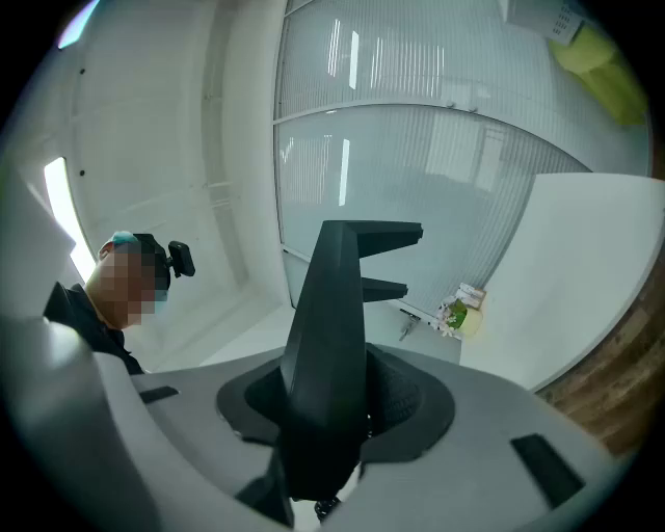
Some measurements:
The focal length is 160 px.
The range from the camera to the spot at pixel <436, 191> is 61.5 centimeters.
Going straight from the spot at pixel <433, 155> to the small flower pot located at <462, 313> covers 71.6 centimeters.
As the crow flies, the spot at pixel <274, 187> to the spot at pixel <464, 204> is 135.1 centimeters.
The depth of the spot at pixel <464, 204> is 56.1 centimeters.
Depth comparison of the small flower pot located at <462, 313> and the spot at pixel <274, 187>: the farther is the spot at pixel <274, 187>.
